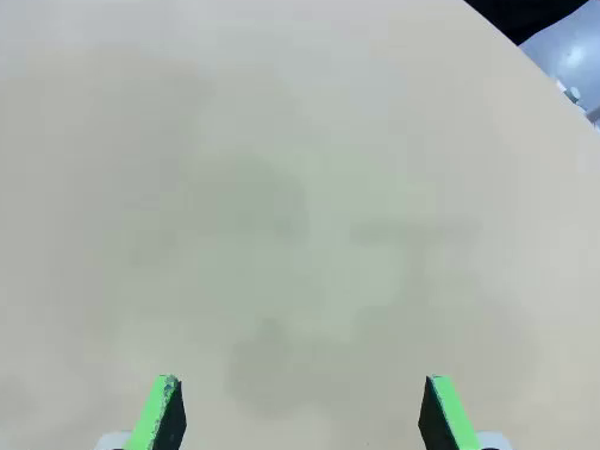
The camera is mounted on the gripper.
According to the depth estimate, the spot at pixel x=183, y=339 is 227 millimetres from the camera.
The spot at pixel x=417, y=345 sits 250 millimetres from the camera.
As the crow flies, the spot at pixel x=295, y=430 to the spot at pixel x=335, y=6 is 291 millimetres.
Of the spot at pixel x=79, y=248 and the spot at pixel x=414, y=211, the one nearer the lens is the spot at pixel x=79, y=248.
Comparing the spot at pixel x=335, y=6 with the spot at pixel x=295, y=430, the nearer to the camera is the spot at pixel x=295, y=430.
